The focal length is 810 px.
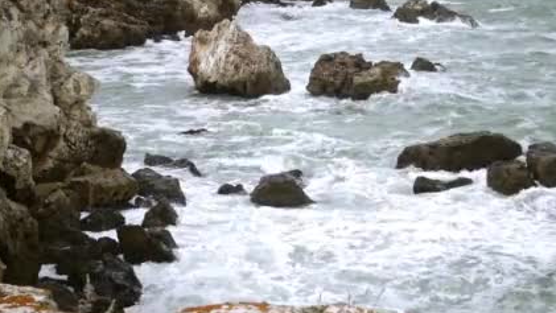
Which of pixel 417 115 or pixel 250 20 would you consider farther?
pixel 250 20

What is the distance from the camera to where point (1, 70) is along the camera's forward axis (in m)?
16.2

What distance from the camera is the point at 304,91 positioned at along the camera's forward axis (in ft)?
102

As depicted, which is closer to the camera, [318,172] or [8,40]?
[8,40]

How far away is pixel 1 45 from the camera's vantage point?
1532 cm

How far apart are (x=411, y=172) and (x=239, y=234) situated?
19.8ft

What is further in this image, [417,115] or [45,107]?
[417,115]

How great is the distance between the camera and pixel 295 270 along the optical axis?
1538 cm

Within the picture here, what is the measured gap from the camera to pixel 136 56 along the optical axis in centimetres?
3847

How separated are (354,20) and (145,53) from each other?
54.1 ft

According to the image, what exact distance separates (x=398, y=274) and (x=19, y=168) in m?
7.38

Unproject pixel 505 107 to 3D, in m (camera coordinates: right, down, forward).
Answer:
(8.09, -1.74, 28.57)

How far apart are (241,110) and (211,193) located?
896 cm

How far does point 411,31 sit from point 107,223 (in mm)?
32356

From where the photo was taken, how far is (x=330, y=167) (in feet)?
72.4

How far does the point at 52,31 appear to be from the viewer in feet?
66.3

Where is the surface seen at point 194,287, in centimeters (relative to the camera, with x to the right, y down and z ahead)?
(-149, 234, 1473)

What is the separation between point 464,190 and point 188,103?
1298cm

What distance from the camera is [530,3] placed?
6084 centimetres

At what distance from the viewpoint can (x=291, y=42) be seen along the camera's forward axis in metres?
42.6

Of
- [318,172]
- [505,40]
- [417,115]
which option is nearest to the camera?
[318,172]

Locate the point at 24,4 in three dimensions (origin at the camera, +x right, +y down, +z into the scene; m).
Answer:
(-6.28, -3.77, 20.30)

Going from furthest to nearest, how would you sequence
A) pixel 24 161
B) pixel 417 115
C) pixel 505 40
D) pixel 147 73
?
pixel 505 40 → pixel 147 73 → pixel 417 115 → pixel 24 161
